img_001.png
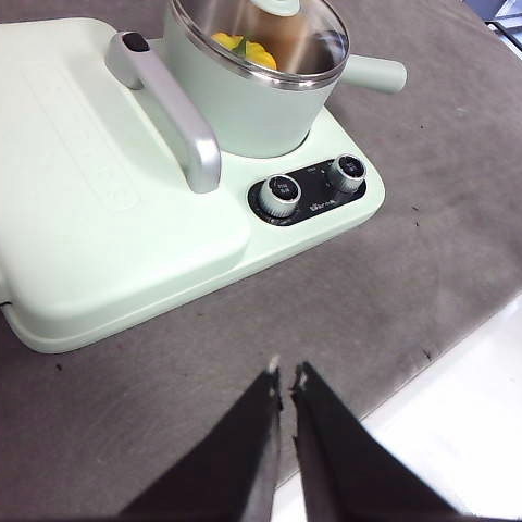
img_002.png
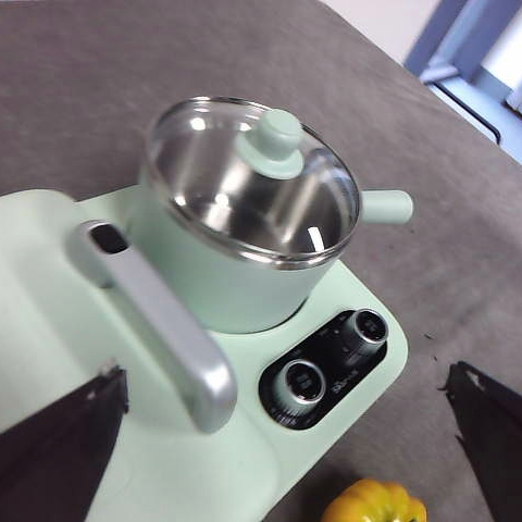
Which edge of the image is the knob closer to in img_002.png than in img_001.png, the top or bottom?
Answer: Bottom.
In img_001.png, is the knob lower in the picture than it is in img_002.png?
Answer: No.
